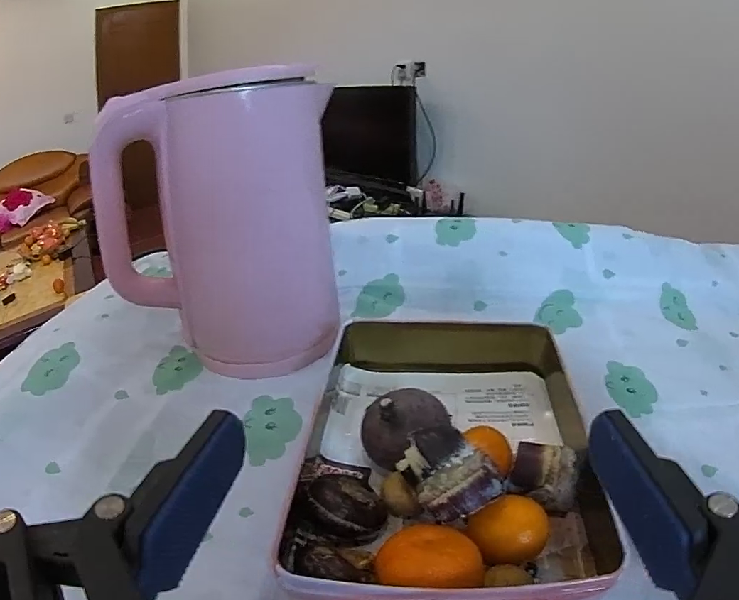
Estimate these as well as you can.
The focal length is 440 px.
(1) Depth check: which is nearer the camera, the dark purple round fruit at x=403, y=425 or the tall pink kettle at x=250, y=233?
Solution: It looks like the dark purple round fruit is nearer.
(2) Which of the pink tin at x=448, y=599 and the spot at pixel x=691, y=424 is at the front, depth-wise?
Solution: The pink tin at x=448, y=599 is nearer.
(3) Identify the one closer to the camera: the spot at pixel x=499, y=281 or the spot at pixel x=528, y=562.
Solution: The closer one is the spot at pixel x=528, y=562.
